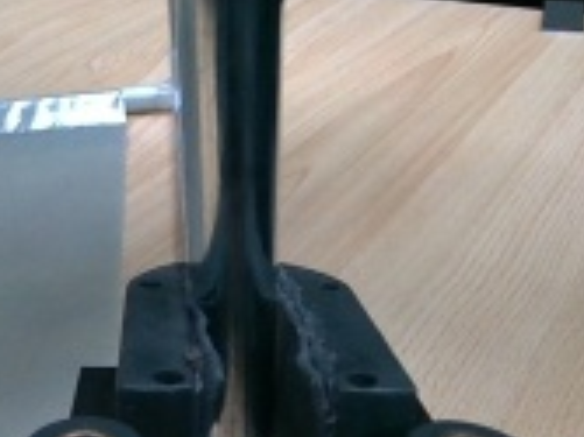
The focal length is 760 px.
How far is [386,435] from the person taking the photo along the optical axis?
0.078 m

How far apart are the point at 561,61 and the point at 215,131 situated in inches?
13.75

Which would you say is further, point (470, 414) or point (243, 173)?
point (470, 414)

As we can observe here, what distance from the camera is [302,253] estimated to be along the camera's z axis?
0.254 m

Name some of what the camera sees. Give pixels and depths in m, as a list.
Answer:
- rack [222, 78]: 0.079 m

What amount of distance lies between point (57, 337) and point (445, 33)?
30.0 centimetres

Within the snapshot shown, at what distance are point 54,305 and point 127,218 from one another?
0.175 ft

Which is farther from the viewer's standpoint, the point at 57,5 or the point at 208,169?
the point at 57,5

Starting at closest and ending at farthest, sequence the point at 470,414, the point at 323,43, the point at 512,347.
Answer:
the point at 470,414 < the point at 512,347 < the point at 323,43

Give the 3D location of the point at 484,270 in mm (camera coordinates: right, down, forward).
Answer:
(58, 17, 248)

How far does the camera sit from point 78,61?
412 millimetres

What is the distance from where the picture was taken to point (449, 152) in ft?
1.042

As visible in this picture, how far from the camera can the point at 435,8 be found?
475 millimetres

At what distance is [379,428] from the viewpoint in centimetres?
7.7

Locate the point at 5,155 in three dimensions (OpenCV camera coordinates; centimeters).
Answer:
(-12.3, -2.8, 31.5)

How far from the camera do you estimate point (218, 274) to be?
89 mm

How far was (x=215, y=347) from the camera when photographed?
3.60 inches

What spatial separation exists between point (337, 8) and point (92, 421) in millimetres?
436
